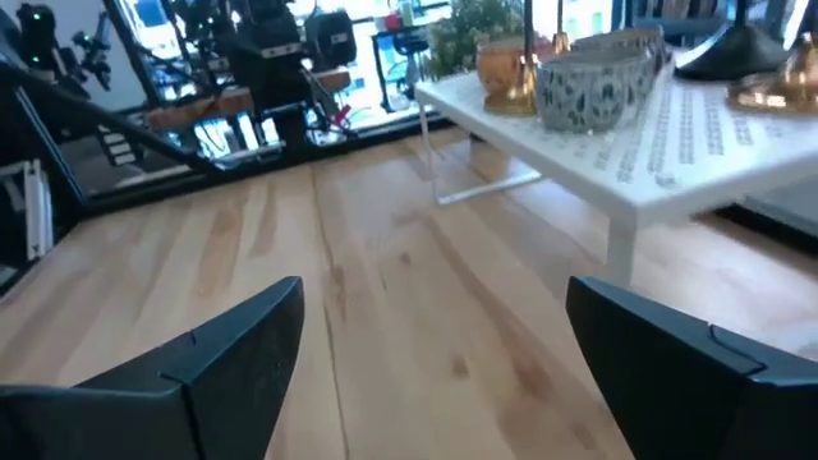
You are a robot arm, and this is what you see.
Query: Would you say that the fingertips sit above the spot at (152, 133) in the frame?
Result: No.
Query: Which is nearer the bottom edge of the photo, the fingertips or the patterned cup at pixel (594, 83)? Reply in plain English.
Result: The fingertips are closer to the bottom edge than the patterned cup at pixel (594, 83).
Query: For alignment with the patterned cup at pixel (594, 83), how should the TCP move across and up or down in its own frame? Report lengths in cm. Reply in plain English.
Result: In the gripper's frame, pointing the fingers straight at the patterned cup at pixel (594, 83) calls for a shift of 9 cm to the right and 5 cm up.
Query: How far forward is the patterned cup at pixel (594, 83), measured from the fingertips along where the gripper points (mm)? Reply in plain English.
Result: The remaining forward travel before the fingers are even with the patterned cup at pixel (594, 83) is 128 mm.
